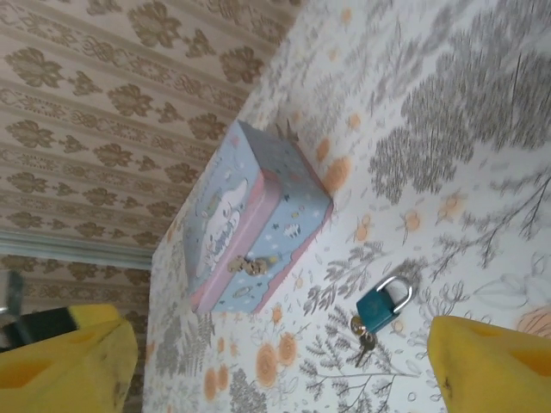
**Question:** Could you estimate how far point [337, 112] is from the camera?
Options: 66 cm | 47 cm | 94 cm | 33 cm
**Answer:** 33 cm

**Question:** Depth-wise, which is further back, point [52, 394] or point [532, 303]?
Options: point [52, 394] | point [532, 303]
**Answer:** point [532, 303]

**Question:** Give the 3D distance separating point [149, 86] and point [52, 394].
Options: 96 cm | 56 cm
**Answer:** 56 cm

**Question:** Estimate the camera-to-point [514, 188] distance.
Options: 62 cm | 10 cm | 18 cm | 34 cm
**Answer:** 18 cm

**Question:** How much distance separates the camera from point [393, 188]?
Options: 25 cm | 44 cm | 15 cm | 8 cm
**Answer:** 25 cm

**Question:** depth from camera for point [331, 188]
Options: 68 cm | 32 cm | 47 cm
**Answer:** 32 cm

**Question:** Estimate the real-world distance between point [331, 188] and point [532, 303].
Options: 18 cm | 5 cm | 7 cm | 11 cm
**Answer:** 18 cm

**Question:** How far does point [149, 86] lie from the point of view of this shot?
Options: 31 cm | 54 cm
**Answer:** 54 cm

